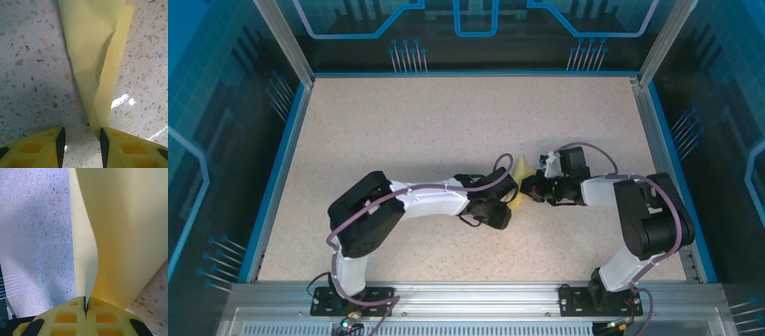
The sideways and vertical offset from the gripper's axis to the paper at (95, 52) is 0.7 cm to the right and 5.1 cm up.
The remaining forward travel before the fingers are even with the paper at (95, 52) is 1.9 cm.
